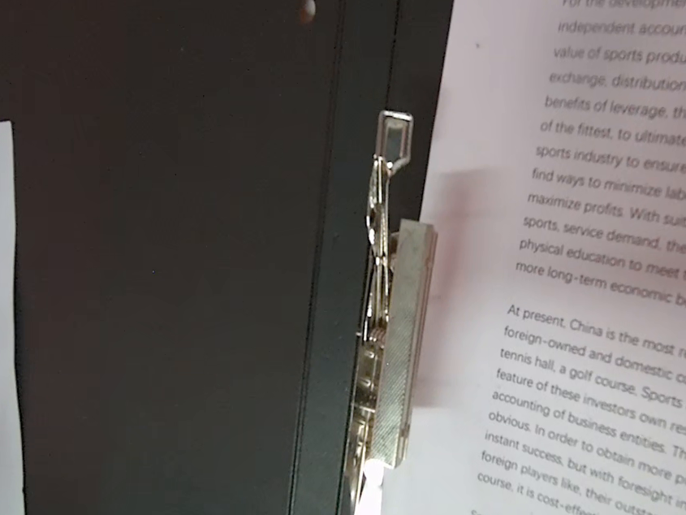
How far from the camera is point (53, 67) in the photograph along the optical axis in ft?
0.974

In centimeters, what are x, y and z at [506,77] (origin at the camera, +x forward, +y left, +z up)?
(16.3, -5.0, 5.0)

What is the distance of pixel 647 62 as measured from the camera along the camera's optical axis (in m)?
0.140

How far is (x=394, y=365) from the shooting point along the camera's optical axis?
0.539ft

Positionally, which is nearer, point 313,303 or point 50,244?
point 313,303

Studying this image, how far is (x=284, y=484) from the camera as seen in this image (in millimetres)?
215

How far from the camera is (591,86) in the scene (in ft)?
0.486

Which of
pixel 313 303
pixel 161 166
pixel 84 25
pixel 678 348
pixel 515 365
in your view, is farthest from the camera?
pixel 84 25

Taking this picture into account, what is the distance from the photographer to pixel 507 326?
162 millimetres

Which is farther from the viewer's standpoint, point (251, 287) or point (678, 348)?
point (251, 287)

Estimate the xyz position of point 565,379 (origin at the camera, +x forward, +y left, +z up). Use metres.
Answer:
(0.151, -0.066, -0.034)

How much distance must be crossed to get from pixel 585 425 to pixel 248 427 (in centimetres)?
13.5

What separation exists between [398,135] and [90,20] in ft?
0.564

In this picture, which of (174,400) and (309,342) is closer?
(309,342)

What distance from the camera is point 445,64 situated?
0.573 feet

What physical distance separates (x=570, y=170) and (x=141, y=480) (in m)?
0.230

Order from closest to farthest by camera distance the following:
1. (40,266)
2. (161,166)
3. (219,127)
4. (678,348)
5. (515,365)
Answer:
(678,348)
(515,365)
(219,127)
(161,166)
(40,266)

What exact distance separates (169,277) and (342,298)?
9.1 cm

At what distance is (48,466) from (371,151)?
24.6 cm

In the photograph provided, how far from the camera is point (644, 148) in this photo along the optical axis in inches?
5.51

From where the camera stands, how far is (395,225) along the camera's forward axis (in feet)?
0.606

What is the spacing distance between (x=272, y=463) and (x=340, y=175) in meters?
0.109

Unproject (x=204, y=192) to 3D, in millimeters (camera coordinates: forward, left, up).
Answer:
(239, 54, 24)
